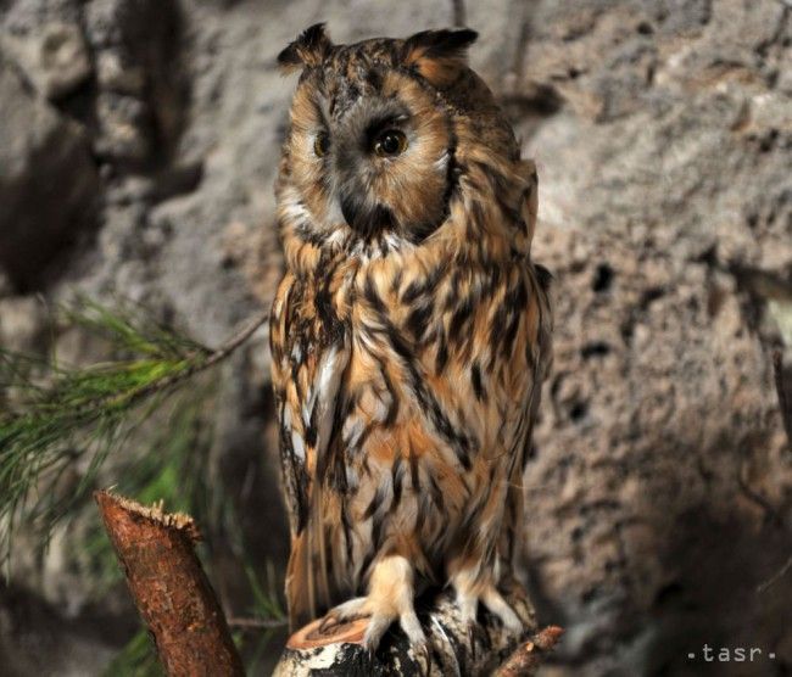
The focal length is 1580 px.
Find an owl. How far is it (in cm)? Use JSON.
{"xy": [402, 331], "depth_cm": 82.9}
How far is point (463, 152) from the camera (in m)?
0.81
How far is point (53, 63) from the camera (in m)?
1.11
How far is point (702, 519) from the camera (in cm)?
104.0
